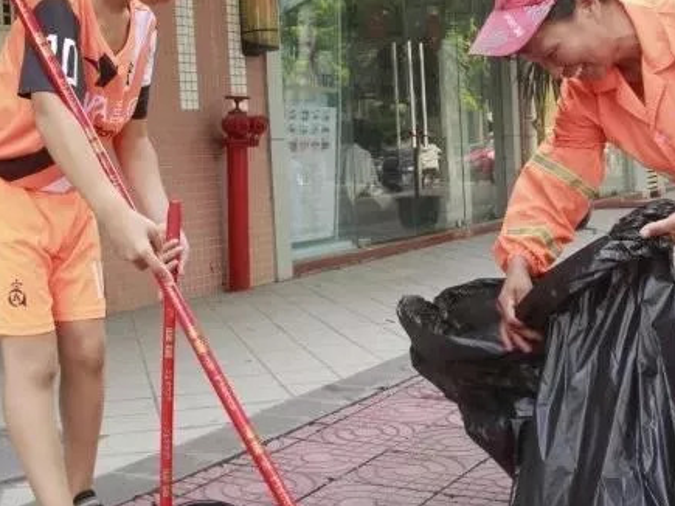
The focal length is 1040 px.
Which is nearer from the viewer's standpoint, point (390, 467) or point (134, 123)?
point (134, 123)

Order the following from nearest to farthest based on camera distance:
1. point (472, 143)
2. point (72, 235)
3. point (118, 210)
point (118, 210)
point (72, 235)
point (472, 143)

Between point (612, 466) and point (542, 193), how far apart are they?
798mm

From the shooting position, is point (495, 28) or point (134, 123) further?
point (134, 123)

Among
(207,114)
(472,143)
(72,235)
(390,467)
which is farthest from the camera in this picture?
(472,143)

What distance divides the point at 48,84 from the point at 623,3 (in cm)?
127

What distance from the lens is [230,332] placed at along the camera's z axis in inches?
219

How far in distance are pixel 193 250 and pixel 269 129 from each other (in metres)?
1.14

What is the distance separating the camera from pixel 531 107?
11.3 m

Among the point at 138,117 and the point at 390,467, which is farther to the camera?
the point at 390,467

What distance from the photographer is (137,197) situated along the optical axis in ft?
8.84

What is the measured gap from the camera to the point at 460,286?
261cm

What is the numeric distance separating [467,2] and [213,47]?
4581 mm

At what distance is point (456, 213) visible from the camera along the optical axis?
10.3 meters

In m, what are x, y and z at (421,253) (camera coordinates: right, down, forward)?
(0.73, 0.01, 9.02)

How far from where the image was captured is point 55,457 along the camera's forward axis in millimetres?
2430

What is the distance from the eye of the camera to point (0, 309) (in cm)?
237

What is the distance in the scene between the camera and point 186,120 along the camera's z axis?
654 centimetres

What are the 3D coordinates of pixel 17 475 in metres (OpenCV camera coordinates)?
(-1.00, 0.69, 3.29)

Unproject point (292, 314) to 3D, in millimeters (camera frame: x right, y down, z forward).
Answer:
(-263, 358, 6123)

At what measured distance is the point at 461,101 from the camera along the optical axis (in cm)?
1047

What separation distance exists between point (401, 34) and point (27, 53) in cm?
733

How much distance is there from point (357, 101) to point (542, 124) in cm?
331
